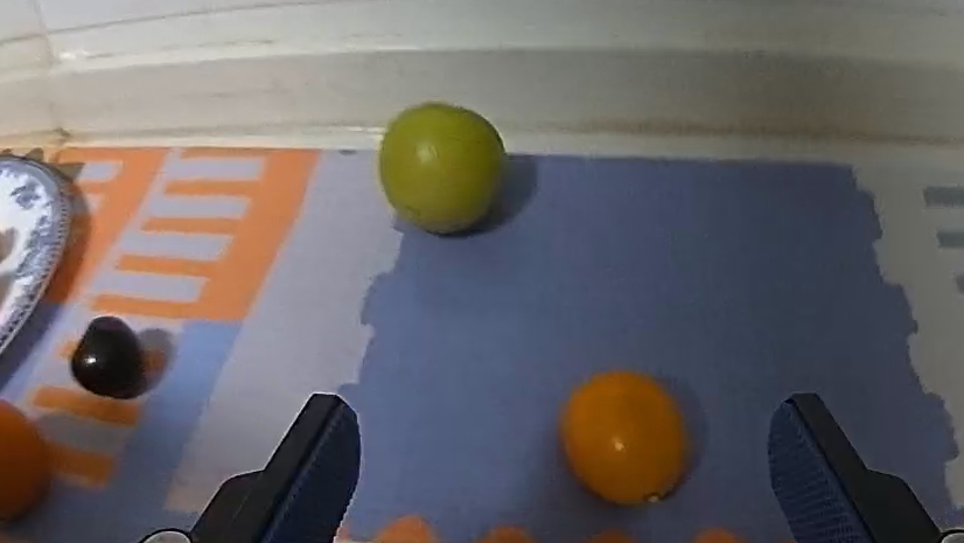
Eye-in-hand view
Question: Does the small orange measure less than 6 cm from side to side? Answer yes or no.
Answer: yes

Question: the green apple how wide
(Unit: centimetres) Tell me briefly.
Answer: Probably around 4.9 cm.

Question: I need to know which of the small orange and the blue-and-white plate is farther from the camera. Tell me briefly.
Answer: The blue-and-white plate is the farther one.

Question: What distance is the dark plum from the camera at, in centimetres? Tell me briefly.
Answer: Roughly 20.2 cm from the viewpoint.

